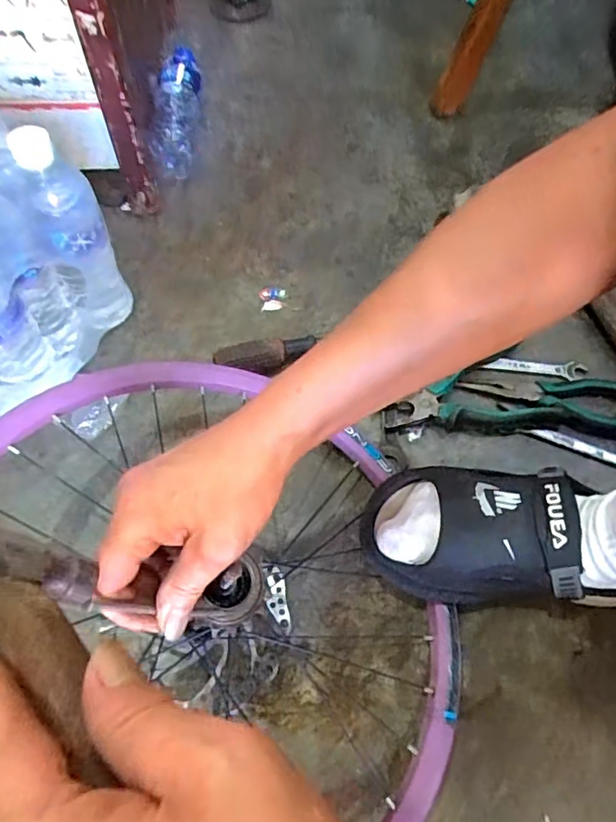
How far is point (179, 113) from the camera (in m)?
0.71
